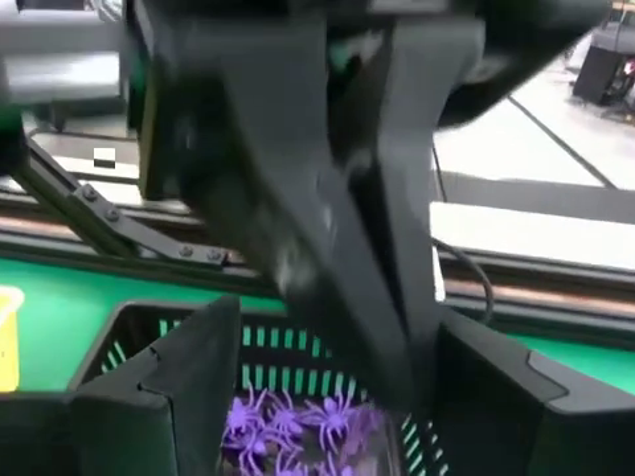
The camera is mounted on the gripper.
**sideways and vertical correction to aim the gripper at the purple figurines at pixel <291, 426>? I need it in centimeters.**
Left 0.9 cm, then down 9.8 cm.

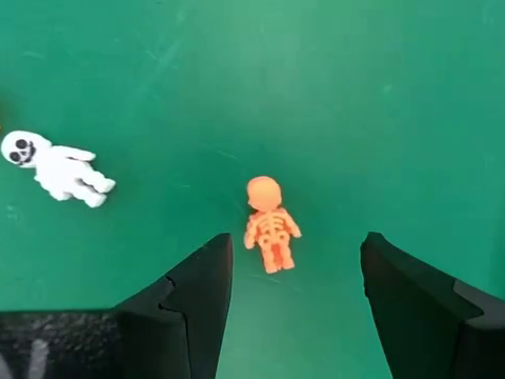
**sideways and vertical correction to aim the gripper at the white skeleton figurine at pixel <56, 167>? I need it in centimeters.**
Left 9.4 cm, then up 1.8 cm.

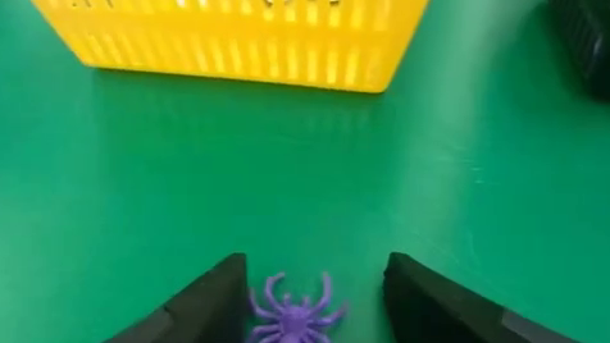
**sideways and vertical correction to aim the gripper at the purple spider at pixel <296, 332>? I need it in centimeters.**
Left 0.7 cm, then down 0.8 cm.

